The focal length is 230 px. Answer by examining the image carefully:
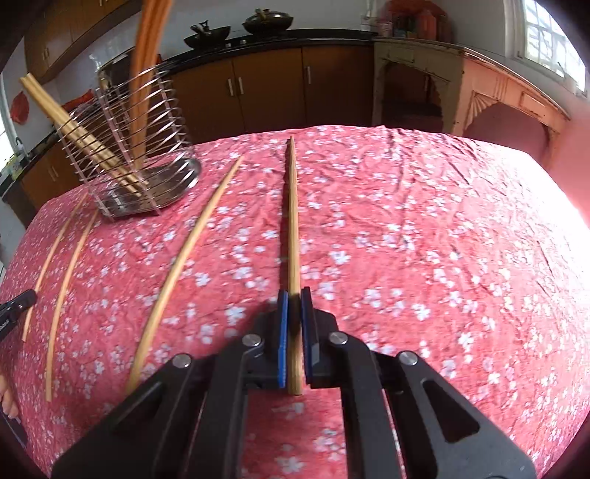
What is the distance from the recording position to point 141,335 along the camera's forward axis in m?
0.12

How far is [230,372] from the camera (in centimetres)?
6.1

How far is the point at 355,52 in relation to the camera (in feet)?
2.84

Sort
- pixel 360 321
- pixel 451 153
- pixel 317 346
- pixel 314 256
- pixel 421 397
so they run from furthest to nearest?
pixel 451 153
pixel 314 256
pixel 360 321
pixel 317 346
pixel 421 397

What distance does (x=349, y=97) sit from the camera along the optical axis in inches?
42.93

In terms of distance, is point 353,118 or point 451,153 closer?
point 451,153

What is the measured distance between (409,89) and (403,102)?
28.0 cm

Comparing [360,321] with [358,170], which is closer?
[360,321]

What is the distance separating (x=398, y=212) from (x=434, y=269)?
0.06 meters

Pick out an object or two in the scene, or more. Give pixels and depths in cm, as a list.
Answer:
- wooden chopstick (293,221): 16.5 cm

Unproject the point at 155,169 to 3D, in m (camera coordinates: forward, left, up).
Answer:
(0.231, 0.171, 0.087)

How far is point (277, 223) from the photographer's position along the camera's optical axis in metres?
0.17

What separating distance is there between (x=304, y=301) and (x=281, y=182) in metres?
0.13

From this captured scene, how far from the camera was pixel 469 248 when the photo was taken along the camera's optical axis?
5.46 inches

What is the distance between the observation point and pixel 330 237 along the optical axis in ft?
0.52

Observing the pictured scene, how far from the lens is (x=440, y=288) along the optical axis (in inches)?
4.82

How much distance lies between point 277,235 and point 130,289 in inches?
4.87

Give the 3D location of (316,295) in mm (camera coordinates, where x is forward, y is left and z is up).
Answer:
(130, -13, -32)
